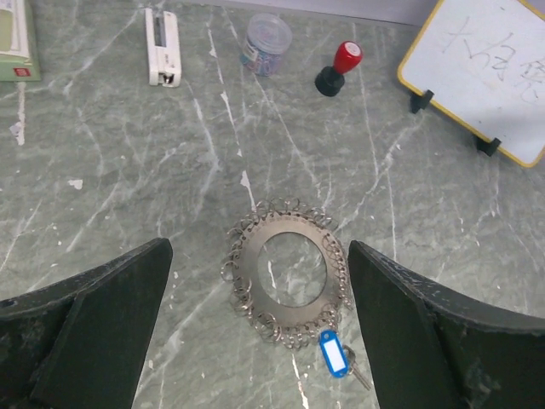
**If I nudge the key near x=351, y=355 horizontally to increase its separation from the gripper, does it move left or right?
[1] right
[2] left**
1

**Does the left half of the photo contain more or less of the green-white box near x=20, y=66 than the right half?
[1] less
[2] more**
2

